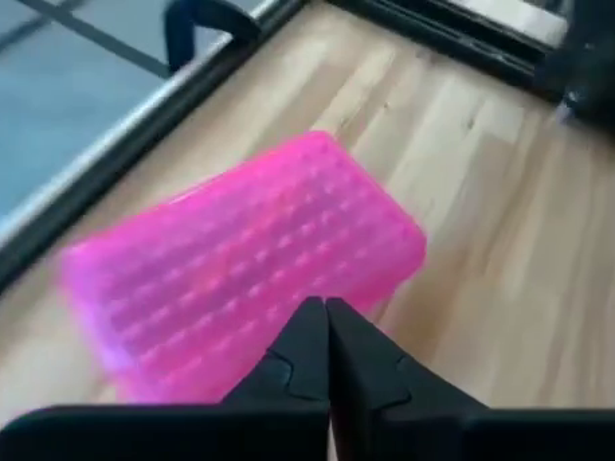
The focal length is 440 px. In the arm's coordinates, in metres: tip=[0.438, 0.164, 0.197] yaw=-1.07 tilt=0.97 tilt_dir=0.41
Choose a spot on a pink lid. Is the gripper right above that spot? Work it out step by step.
Pink lid: at (247, 262)
Spot straight below the gripper: (267, 455)
Gap right in the picture ≈ -0.021 m
Gap up in the picture ≈ 0.085 m
Picture right, in the arm's axes = (cos(yaw), sin(yaw)) = (cos(-1.07), sin(-1.07)) = (0.480, -0.877)
Picture up, in the arm's axes = (-sin(yaw), cos(yaw)) = (0.877, 0.480)
Move = gap right * picture right + gap up * picture up = -0.021 * (0.480, -0.877) + 0.085 * (0.877, 0.480) = (0.064, 0.059) m
Goal = tip + move = (0.438, 0.164) + (0.064, 0.059) = (0.502, 0.223) m
Length of the move = sqrt(0.064^2 + 0.059^2) = 0.087 m
Lined up (within 0.02 m)? 0.087 >= 0.02, so no
